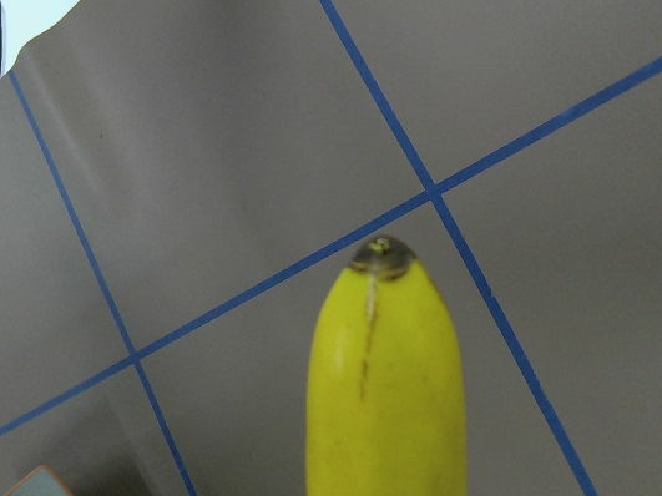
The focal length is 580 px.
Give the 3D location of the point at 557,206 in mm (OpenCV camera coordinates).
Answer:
(187, -35, 476)

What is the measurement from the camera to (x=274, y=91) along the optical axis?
569 mm

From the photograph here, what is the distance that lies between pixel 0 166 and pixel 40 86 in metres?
0.12

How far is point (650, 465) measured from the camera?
0.47m

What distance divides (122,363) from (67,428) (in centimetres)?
13.5

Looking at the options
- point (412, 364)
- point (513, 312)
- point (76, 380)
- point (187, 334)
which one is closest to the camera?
point (412, 364)

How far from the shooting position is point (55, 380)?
73.2cm

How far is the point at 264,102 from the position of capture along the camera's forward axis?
0.57 metres

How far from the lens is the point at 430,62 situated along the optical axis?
0.51 m

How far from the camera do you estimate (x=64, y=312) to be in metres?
0.71

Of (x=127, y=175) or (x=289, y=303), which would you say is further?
(x=127, y=175)

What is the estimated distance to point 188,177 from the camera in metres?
0.62

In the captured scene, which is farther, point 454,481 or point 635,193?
point 635,193

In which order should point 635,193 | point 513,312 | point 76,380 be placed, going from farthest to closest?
point 76,380, point 513,312, point 635,193

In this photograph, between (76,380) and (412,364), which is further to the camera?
(76,380)

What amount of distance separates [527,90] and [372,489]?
42.5cm

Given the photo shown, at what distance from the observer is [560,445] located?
1.623 feet

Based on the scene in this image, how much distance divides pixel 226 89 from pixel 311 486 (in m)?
0.52

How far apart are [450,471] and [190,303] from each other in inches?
21.07

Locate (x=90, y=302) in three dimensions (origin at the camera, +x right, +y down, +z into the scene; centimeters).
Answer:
(-29.2, 6.6, 69.5)

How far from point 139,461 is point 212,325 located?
206mm

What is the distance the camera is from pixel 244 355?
24.15 inches

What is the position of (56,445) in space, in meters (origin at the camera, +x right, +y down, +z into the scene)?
(-0.353, 0.255, 0.742)
